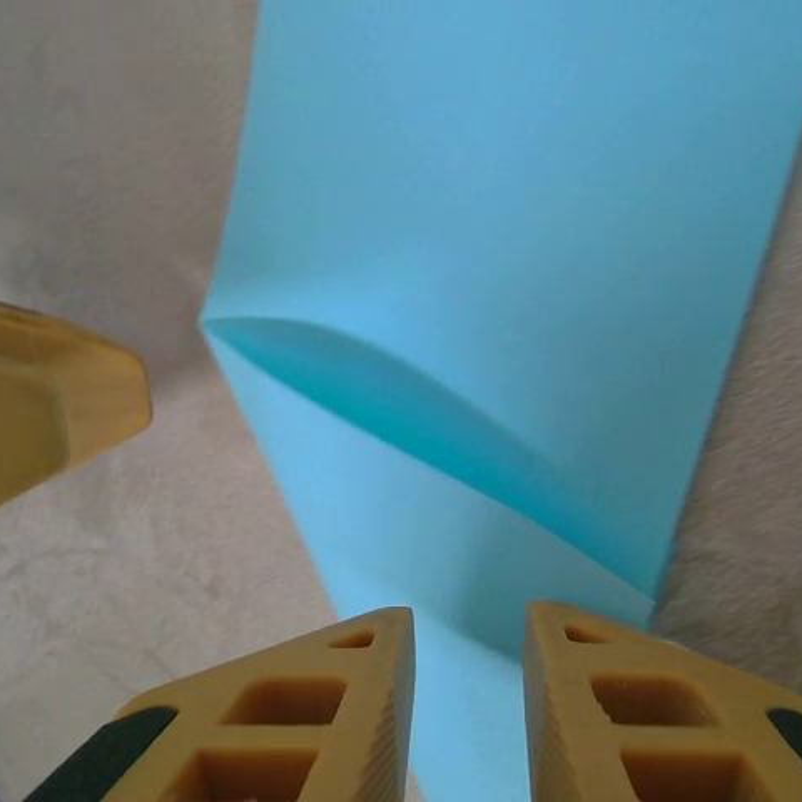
How far does the TCP still need to travel forward to reach the level of the blue paper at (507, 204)? (in centimeters) -> 3.3
up/down in my cam frame to face the blue paper -> up
Where is the blue paper left-right relative to the gripper fingers, and how far? (in centimeters) -> right 0.5
